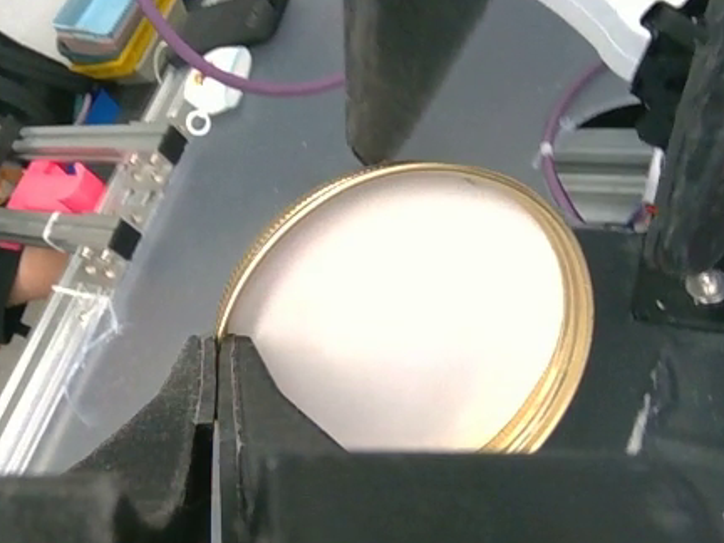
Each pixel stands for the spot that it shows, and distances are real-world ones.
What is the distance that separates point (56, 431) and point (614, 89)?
1.658ft

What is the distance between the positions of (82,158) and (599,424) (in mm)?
586

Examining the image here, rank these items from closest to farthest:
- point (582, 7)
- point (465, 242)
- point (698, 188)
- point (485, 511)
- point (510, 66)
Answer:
1. point (485, 511)
2. point (698, 188)
3. point (465, 242)
4. point (582, 7)
5. point (510, 66)

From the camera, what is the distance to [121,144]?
0.718 meters

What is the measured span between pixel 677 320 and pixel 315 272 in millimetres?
333

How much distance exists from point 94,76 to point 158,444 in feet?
7.477

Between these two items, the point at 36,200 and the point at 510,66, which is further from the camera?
the point at 36,200

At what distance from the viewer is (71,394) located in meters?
0.607

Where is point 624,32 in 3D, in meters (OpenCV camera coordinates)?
(0.119, -0.111, 0.360)

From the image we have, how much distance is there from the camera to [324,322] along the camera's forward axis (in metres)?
0.153

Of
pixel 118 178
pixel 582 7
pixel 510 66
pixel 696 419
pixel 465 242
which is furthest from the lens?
pixel 118 178

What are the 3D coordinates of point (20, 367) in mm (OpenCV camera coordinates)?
(-324, 93, 650)

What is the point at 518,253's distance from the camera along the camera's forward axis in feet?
0.526

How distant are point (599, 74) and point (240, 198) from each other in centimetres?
29.5

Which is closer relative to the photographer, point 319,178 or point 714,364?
point 714,364

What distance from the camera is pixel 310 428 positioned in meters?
0.094

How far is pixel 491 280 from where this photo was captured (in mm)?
161

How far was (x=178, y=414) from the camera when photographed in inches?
3.74

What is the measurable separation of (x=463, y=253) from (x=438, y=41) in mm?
59

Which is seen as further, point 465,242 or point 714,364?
point 714,364

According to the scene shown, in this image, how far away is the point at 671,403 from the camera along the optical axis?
1.356ft

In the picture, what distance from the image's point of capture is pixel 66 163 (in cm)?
77.9

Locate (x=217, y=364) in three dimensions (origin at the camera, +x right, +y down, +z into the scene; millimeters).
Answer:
(-25, 16, 123)
